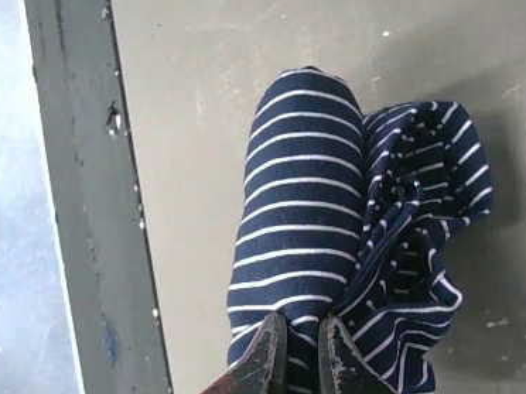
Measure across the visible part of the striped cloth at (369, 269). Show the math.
Physical size ≈ 6.3 cm
Edge pixels: (238, 237), (459, 291)
Apparent size = √((459 − 238)² + (291 − 237)²) = 228 px
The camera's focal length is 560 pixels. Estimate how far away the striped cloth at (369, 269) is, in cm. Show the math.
Distance = focal length × physical size / apparent size = 560 × 6.3 / 228 = 15.5 cm
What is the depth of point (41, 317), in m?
0.446
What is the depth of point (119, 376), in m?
0.365
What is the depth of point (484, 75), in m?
0.172
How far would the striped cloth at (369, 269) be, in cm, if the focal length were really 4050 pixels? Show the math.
Distance = focal length × physical size / apparent size = 4050 × 6.3 / 228 = 111.9 cm
